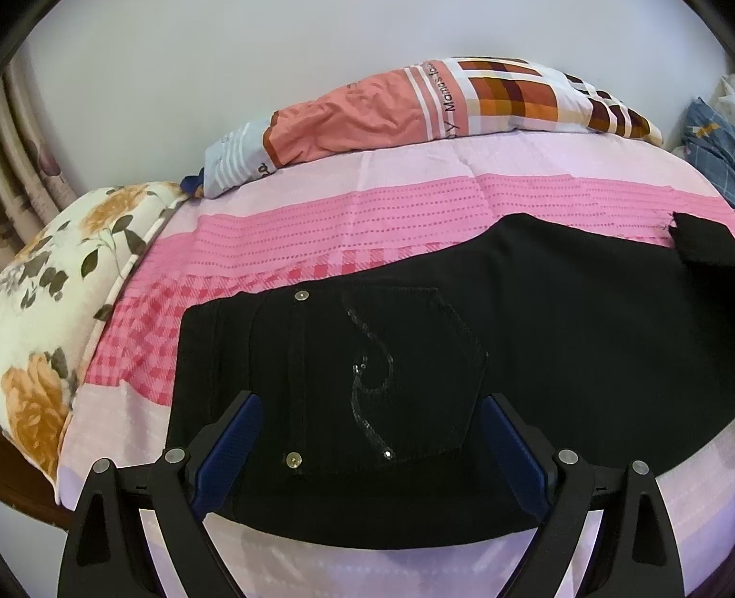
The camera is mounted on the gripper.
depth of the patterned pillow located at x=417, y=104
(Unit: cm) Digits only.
39.4
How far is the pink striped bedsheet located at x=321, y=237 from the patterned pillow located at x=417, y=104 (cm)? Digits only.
29.3
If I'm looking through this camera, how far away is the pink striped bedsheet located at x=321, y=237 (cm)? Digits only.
31.2
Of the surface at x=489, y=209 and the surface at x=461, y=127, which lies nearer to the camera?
surface at x=489, y=209
